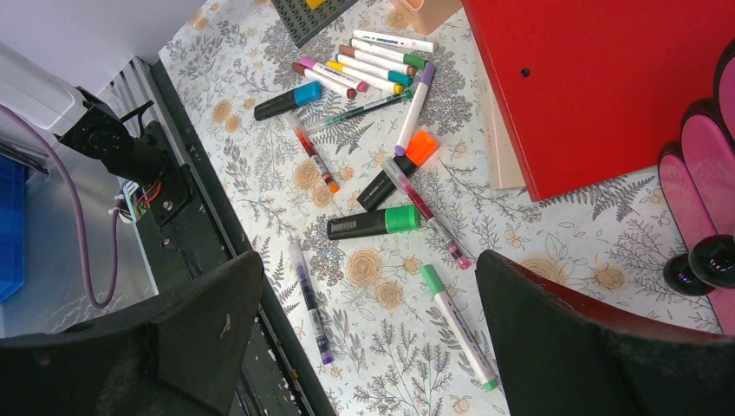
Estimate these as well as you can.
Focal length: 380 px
**Question:** Which side of the stiff red folder at pixel column 601, row 65, left or right from the camera's view, can a gripper come in from sideways with no risk of bumping the red pen at pixel column 292, row 120?
**Answer:** Right.

**Question:** Dragging both straight at the camera, does the red pen at pixel column 292, row 120 reach it before the stiff red folder at pixel column 601, row 65?
**Answer:** No.

**Question:** Of two statements, 'the stiff red folder at pixel column 601, row 65 is left of the centre' and 'the stiff red folder at pixel column 601, row 65 is right of the centre', which is false, the second or the first?
**Answer:** The first.

**Question:** Does the red pen at pixel column 292, row 120 miss out on being the less distant of it and the stiff red folder at pixel column 601, row 65 from the lens?
**Answer:** Yes.

